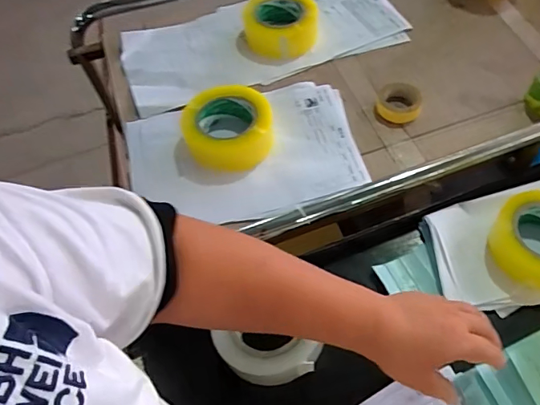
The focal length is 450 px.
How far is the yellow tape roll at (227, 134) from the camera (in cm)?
65.0
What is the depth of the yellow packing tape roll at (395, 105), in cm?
71.1
